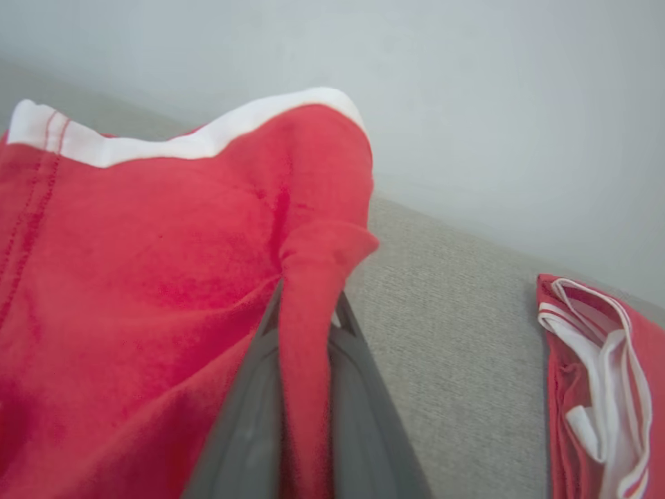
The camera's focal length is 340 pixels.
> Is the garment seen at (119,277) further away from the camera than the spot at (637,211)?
No
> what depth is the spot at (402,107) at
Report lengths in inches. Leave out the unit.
15.2
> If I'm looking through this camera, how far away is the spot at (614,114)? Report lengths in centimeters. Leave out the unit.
33.6
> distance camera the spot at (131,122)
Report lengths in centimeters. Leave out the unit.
26.8
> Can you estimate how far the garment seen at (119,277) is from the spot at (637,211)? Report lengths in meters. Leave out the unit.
0.499
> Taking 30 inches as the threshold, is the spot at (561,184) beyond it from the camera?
No
